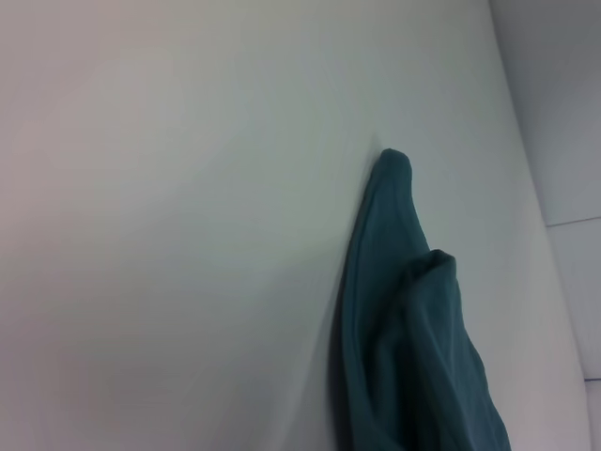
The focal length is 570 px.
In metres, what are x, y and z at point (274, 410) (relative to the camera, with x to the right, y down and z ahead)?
(-0.006, 0.056, 0.178)

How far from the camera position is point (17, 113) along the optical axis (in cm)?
11.6

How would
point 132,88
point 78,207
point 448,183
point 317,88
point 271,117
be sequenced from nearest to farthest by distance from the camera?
1. point 78,207
2. point 132,88
3. point 271,117
4. point 317,88
5. point 448,183

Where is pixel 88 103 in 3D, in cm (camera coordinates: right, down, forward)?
(-4.7, -2.9, 13.3)

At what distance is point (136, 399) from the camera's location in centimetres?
13.0

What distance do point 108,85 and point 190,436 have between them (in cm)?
8.8

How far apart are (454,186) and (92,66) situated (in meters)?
0.36

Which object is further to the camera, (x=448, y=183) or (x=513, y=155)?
(x=513, y=155)

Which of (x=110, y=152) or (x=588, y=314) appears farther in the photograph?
(x=588, y=314)

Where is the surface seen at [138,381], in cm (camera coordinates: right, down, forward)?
(-3.5, 3.4, 13.1)

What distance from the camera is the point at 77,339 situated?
119mm

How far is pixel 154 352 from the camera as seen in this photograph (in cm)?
13.7

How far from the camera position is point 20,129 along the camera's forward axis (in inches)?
4.57

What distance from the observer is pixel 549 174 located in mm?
910

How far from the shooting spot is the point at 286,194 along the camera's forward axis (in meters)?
0.21

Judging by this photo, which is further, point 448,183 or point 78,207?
point 448,183

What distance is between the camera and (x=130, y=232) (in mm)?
137

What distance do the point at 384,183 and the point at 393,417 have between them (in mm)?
113

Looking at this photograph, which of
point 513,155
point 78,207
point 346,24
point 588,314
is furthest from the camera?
point 588,314

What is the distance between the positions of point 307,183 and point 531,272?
59.1 cm

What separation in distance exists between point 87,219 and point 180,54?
0.07 m

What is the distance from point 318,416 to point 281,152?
9.5 cm

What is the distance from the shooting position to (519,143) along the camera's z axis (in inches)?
33.66
